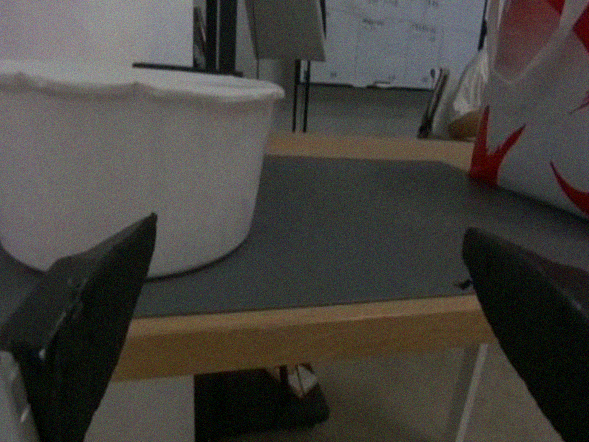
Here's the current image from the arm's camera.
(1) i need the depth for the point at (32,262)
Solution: 253 mm.
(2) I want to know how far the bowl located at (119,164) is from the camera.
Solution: 227 mm.
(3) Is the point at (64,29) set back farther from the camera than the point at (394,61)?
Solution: No.
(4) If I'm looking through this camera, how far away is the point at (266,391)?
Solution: 1324 mm.
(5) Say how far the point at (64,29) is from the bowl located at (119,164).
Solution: 665 mm.
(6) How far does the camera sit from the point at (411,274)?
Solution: 314 mm.
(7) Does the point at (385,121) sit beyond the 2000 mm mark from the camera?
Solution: Yes.
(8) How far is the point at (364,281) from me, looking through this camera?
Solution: 299 mm.
